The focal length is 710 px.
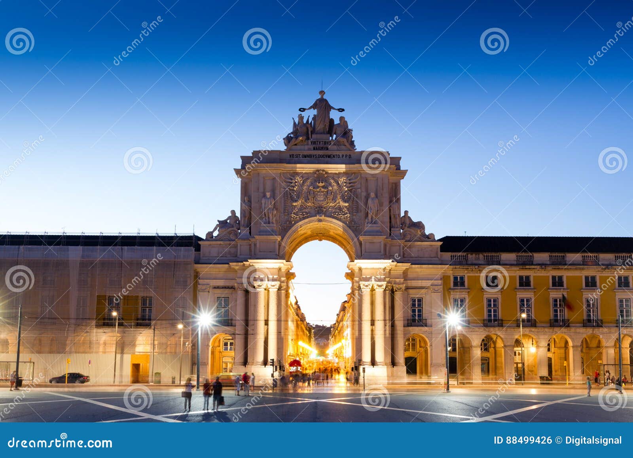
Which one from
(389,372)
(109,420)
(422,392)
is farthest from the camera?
(389,372)

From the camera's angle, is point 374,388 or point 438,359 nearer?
point 374,388

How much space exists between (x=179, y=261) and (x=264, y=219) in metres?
9.42

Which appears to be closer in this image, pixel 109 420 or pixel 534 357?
pixel 109 420

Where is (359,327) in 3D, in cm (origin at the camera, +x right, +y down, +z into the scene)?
(410, 946, 6788)

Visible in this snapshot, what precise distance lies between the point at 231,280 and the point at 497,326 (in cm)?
2685

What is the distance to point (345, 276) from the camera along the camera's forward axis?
251ft

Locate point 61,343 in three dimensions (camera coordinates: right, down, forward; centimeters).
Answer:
(-2403, 1072, 6681)

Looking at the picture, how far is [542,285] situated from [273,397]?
36.0 meters

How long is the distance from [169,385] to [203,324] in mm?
9016

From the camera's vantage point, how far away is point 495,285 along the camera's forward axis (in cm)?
7175

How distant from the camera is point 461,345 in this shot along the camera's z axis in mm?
71375

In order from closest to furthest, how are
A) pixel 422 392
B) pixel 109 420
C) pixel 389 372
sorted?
pixel 109 420 → pixel 422 392 → pixel 389 372

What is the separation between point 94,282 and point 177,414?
1526 inches

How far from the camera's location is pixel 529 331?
70875 mm

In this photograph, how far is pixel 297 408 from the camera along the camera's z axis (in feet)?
124

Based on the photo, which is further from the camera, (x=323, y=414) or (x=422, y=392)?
(x=422, y=392)

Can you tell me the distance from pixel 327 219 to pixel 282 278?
7.28 metres

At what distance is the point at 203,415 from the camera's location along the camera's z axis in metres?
33.1

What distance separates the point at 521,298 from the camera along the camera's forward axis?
7175cm

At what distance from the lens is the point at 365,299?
67625 mm

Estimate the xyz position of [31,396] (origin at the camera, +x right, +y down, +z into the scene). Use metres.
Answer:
(-17.85, 10.47, 44.41)

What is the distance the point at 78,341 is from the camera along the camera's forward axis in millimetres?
67062
